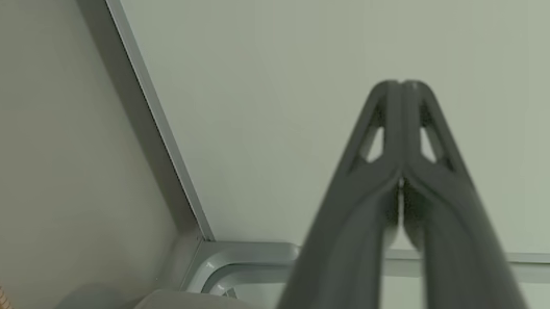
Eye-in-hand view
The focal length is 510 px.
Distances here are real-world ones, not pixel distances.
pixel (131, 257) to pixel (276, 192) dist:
25.2 centimeters
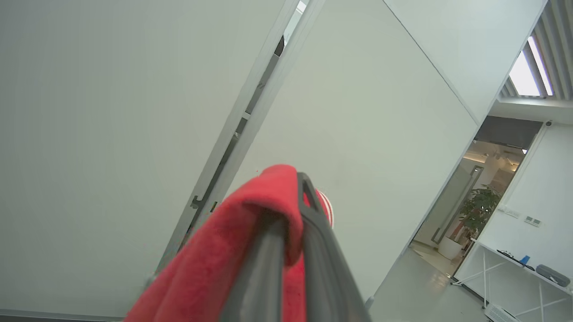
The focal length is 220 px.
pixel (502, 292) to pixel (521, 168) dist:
169.2 centimeters
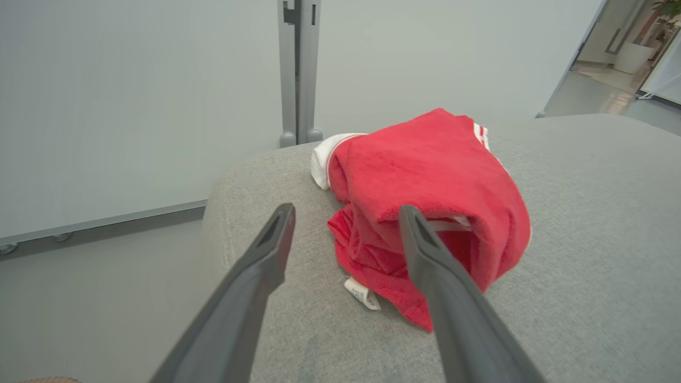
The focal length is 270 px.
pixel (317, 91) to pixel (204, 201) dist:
39.1 centimeters
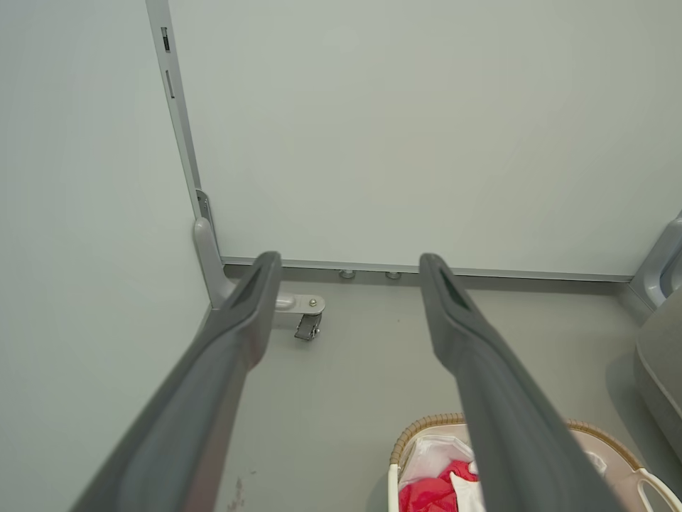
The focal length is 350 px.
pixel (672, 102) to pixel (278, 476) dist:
85.6 centimeters
